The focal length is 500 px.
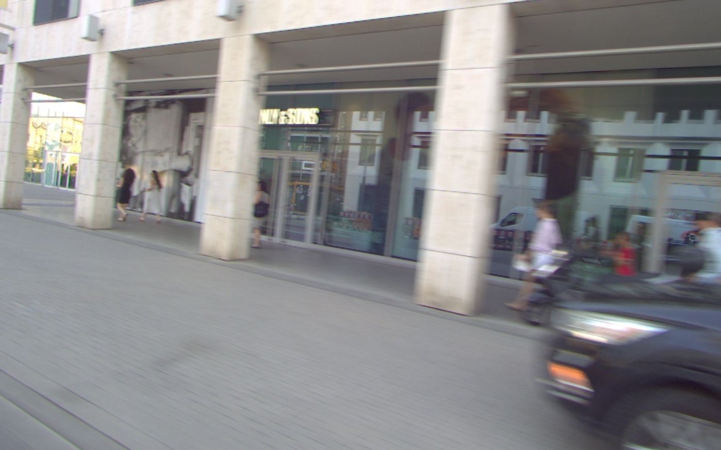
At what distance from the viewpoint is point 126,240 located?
11606 mm

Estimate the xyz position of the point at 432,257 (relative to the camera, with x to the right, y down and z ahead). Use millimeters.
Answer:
(1067, 465, 7377)

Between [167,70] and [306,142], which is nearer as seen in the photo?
[167,70]

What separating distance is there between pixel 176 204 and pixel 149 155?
2.17m

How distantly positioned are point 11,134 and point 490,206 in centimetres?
1500

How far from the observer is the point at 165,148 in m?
16.6

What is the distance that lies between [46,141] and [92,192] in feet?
89.3

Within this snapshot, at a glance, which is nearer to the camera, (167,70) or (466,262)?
(466,262)

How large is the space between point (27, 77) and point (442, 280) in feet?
48.9

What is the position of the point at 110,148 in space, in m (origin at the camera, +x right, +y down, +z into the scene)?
(-6.22, -1.84, 12.80)

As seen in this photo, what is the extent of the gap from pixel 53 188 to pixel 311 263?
30.4 metres

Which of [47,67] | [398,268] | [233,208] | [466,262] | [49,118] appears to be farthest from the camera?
[49,118]

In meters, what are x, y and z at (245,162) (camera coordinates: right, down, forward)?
(-2.23, -1.18, 9.93)

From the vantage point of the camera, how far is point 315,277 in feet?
29.3

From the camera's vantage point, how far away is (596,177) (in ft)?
93.9

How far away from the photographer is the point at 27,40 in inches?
591

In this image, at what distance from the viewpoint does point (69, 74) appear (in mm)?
15869

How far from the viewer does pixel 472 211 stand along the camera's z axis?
23.0 ft

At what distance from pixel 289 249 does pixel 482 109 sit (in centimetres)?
721

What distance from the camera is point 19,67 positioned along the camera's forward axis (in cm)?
1541

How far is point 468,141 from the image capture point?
7.07 m

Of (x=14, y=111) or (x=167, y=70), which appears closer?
(x=167, y=70)

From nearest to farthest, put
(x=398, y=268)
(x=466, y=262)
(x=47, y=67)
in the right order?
(x=466, y=262), (x=398, y=268), (x=47, y=67)
